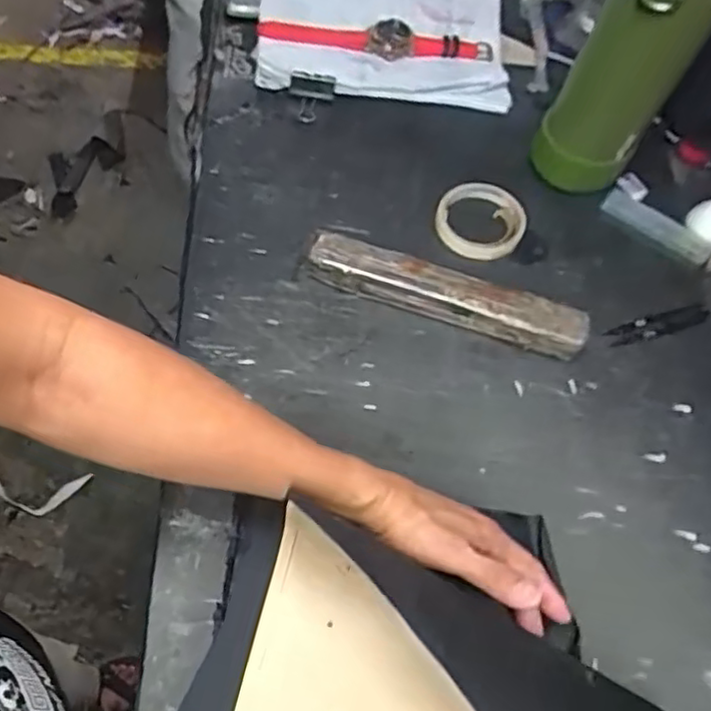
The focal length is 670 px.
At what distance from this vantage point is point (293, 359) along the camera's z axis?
611 mm

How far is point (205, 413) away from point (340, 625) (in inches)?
8.28

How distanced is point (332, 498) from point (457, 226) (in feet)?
1.232

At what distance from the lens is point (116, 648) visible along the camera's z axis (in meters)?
1.214

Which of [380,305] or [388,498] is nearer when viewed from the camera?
[388,498]

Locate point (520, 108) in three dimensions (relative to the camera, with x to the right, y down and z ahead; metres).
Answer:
(0.172, -0.265, 0.848)

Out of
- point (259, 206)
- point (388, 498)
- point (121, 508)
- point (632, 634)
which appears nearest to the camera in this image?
point (388, 498)

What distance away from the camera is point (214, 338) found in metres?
0.609

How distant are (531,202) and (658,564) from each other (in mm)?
380

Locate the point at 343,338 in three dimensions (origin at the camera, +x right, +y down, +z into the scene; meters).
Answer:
(-0.017, -0.011, 0.635)

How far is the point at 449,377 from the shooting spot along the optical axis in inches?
25.03

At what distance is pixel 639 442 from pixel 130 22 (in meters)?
2.296

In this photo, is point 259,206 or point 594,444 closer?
point 594,444

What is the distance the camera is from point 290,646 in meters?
0.475

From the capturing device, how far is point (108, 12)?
236.0 cm

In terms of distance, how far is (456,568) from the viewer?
1.437 feet

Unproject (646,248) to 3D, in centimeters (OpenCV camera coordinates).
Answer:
(28.5, -9.8, 76.7)

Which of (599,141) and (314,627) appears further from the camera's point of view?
(599,141)

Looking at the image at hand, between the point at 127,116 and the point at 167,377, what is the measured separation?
1.915m

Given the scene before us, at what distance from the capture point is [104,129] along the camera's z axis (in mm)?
2064

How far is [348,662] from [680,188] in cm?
68.4

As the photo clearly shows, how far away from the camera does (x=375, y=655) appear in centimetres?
47.7

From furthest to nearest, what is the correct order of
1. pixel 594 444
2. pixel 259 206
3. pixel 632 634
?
1. pixel 259 206
2. pixel 594 444
3. pixel 632 634
